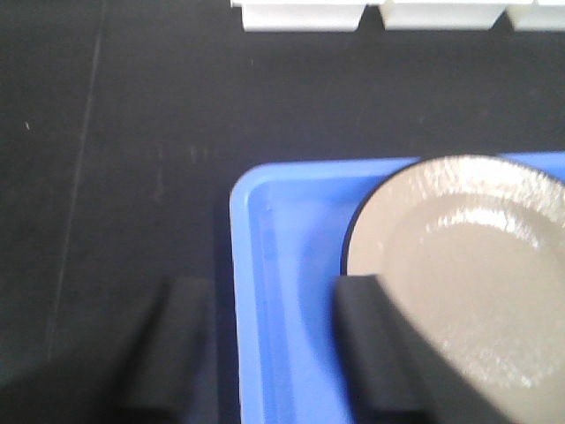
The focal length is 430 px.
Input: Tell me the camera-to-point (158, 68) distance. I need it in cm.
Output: about 46.6 centimetres
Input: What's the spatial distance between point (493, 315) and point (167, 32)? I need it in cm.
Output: about 42.7 centimetres
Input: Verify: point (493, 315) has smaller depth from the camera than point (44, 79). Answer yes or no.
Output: yes
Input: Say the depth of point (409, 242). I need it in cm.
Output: about 35.6 centimetres
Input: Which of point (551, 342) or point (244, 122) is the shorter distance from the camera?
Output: point (551, 342)
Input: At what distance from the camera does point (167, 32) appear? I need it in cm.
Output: about 49.4 centimetres
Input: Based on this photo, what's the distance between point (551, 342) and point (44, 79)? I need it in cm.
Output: about 50.5 centimetres
